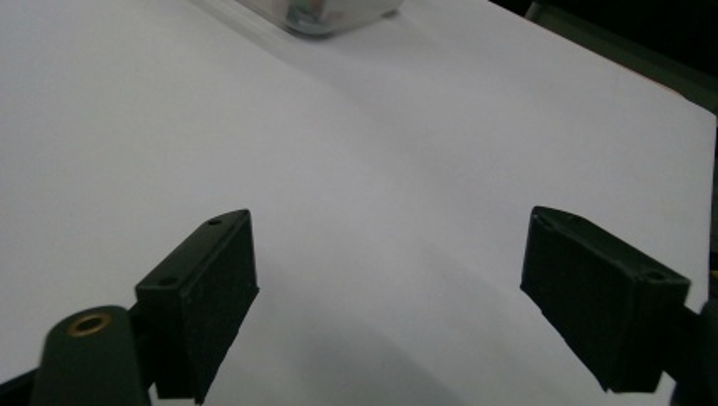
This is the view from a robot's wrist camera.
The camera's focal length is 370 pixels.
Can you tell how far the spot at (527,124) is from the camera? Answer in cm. I'd estimate 24.7 centimeters.
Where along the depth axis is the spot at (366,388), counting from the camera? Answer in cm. Roughly 11.9 centimeters from the viewpoint.
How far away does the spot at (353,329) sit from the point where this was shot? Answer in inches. About 5.1 inches from the camera.
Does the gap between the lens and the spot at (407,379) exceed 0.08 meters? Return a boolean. True
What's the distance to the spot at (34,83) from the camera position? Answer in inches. Its depth is about 6.9 inches.
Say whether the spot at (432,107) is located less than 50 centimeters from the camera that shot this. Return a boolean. True
